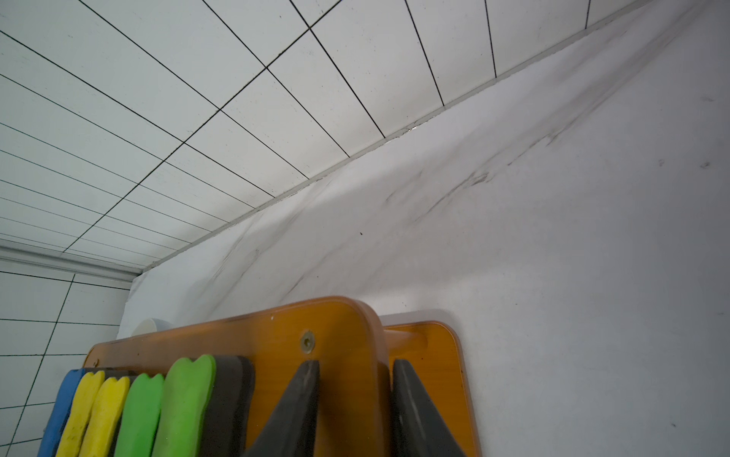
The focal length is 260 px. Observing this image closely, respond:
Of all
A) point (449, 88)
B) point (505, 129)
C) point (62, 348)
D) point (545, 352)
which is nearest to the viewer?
point (545, 352)

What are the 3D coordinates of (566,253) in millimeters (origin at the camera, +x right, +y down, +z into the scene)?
(154, 17, 185)

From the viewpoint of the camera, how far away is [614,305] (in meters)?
0.16

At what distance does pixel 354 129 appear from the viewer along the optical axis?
0.34 metres

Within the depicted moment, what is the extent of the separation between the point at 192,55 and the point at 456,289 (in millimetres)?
325

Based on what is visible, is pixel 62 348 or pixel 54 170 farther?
pixel 62 348

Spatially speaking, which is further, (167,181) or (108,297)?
(108,297)

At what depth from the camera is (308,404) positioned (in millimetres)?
74

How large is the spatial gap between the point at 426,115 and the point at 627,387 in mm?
292

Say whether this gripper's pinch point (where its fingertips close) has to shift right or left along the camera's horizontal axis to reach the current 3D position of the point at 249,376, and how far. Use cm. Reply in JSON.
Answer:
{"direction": "left", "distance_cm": 4.6}

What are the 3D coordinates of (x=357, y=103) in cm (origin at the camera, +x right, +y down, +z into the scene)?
(0.3, -14.4, 31.5)

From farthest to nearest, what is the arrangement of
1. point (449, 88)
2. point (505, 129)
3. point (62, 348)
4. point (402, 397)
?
point (62, 348), point (449, 88), point (505, 129), point (402, 397)

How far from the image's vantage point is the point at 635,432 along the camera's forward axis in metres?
0.14

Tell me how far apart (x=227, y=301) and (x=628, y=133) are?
485 millimetres

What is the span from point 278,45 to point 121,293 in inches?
28.74

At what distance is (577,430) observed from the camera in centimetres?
15.4

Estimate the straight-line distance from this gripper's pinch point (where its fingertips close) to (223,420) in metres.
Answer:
0.06

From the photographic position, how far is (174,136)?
12.92 inches

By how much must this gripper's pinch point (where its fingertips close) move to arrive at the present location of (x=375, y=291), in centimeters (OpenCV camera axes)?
(2.0, 0.9, 16.5)

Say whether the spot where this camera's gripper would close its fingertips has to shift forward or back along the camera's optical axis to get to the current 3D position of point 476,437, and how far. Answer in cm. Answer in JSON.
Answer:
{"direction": "forward", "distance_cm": 8.2}

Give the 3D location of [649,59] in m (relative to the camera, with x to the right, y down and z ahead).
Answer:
(0.229, -0.122, 0.198)

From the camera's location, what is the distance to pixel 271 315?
113 mm

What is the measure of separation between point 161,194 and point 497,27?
50.3 centimetres

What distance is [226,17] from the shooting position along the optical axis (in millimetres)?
231

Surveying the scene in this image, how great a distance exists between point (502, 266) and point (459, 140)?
0.428ft

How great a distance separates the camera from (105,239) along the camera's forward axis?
52.8 centimetres

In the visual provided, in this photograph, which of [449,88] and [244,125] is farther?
[244,125]
